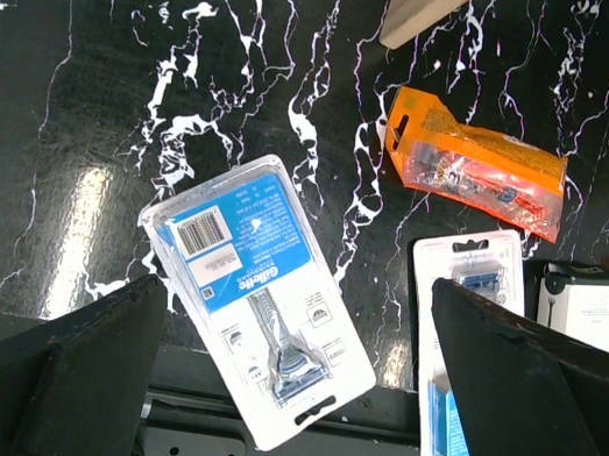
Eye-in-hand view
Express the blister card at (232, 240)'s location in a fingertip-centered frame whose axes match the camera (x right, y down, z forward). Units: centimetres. [-4.8, -1.2, 15.4]
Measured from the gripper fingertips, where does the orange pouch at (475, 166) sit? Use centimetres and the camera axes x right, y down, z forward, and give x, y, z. [12.8, -6.7, 19.2]
